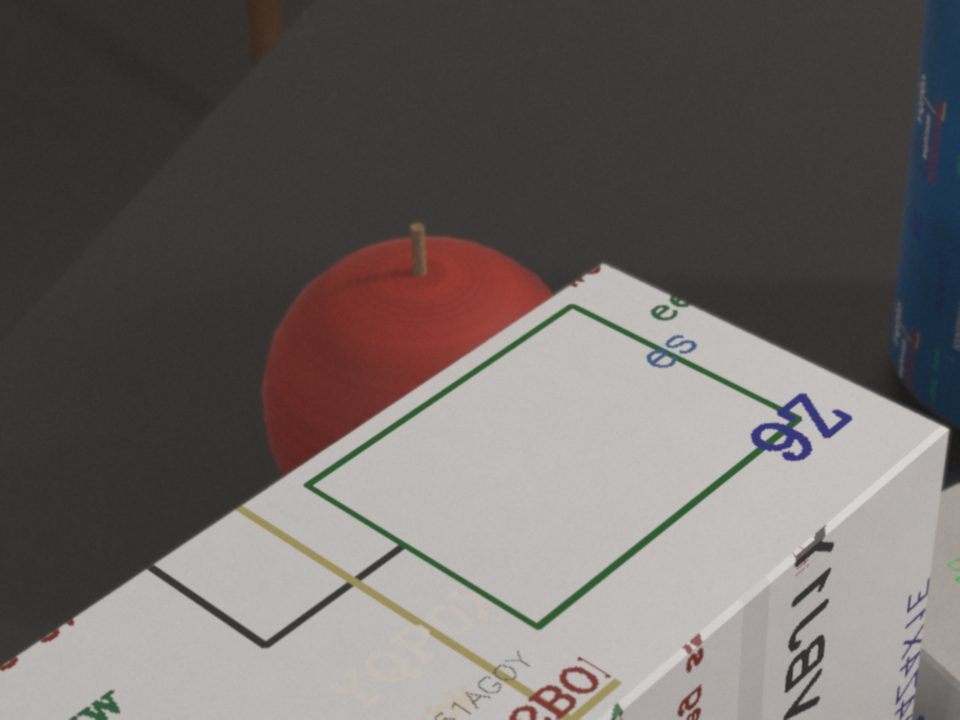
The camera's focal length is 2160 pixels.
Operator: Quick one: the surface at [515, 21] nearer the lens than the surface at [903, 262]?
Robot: no
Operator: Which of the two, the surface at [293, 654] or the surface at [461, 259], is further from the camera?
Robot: the surface at [461, 259]
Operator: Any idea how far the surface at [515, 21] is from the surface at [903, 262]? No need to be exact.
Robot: roughly 186 mm
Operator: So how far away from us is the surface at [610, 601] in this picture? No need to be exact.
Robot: roughly 273 mm
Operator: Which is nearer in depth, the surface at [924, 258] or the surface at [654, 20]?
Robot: the surface at [924, 258]
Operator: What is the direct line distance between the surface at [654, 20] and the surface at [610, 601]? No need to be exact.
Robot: roughly 350 mm
